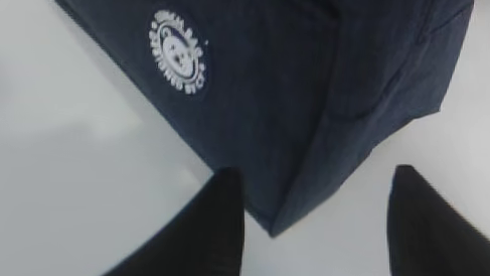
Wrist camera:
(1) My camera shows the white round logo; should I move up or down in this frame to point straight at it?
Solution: Up
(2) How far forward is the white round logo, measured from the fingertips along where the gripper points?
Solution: 6.8 cm
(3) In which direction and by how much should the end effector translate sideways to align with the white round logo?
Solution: Left by 5.0 cm
